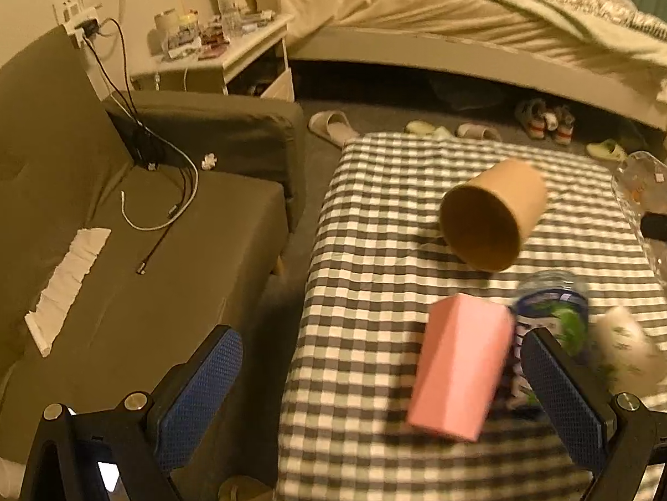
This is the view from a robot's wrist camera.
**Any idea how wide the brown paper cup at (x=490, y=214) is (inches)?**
3.0 inches

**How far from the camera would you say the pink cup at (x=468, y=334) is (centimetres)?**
21.7 centimetres

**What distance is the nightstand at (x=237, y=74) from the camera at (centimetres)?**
89.7 centimetres

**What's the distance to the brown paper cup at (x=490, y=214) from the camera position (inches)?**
12.6 inches

